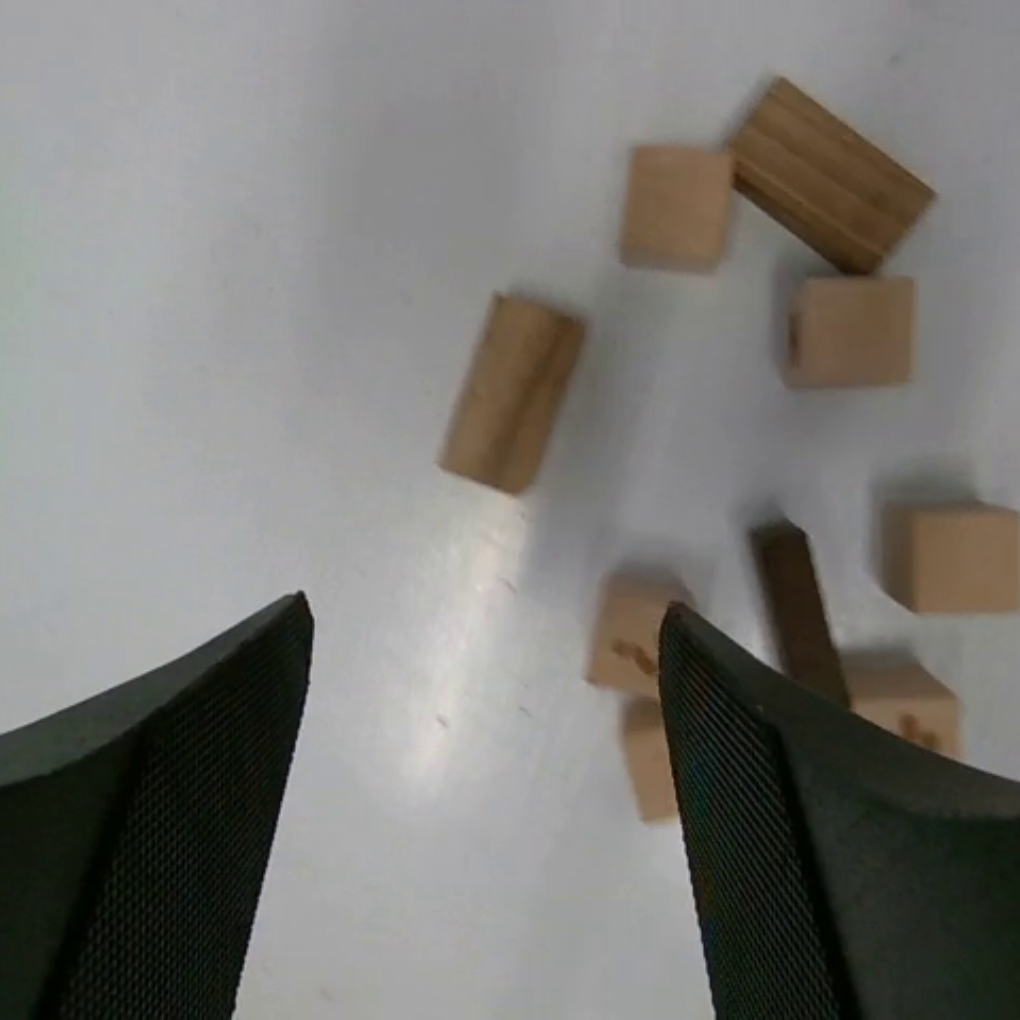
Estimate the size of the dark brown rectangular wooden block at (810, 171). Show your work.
True span ≈ 5.7 cm
Endpoints: (746, 122), (900, 239)
Apparent span = √((900 − 746)² + (239 − 122)²) = 193 px
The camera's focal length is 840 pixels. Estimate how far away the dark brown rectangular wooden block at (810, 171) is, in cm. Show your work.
Distance from the camera = focal length × true span ÷ apparent span = 840 × 5.7 ÷ 193 = 24.8 cm
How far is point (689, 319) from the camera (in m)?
0.27
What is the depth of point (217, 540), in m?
0.30
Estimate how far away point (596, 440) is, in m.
0.28
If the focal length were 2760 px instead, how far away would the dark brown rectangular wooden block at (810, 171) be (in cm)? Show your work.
Distance from the camera = focal length × true span ÷ apparent span = 2760 × 5.7 ÷ 193 = 81.5 cm
